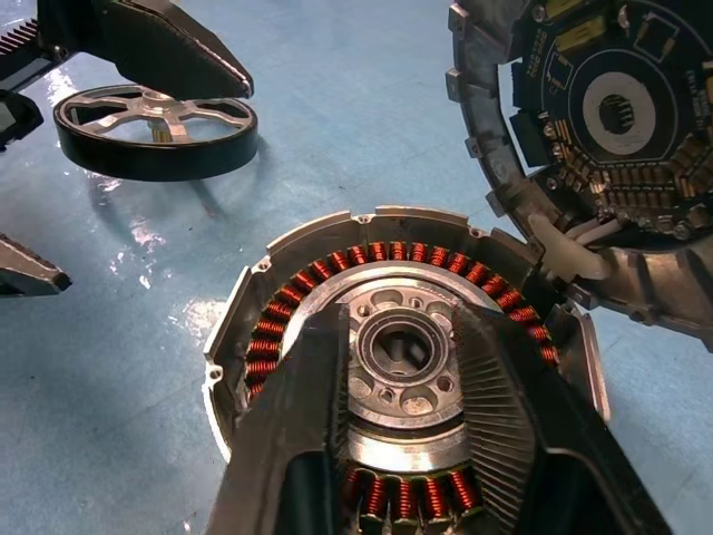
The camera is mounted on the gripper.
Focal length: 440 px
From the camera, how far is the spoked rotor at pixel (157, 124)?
Approx. 0.185 meters
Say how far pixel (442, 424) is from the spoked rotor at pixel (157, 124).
Approx. 0.166 meters
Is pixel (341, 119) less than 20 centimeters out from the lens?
No
